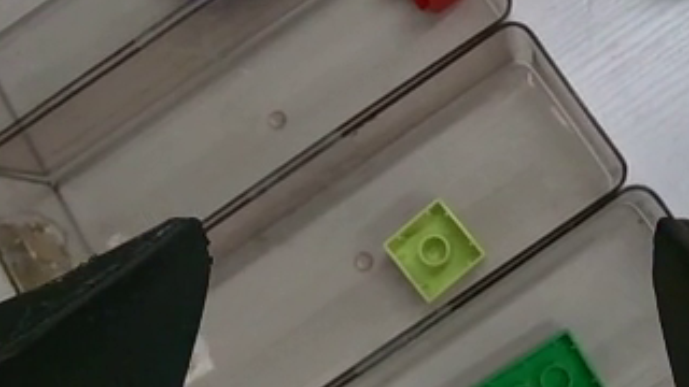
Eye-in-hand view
so is the dark green lego located at 552,381 left of the tool tip or what
Answer yes or no.
Answer: No.
Distance from the jaw tips to the dark green lego located at 552,381 along the approach axis? A rough figure will do.
Answer: Roughly 0.06 m.
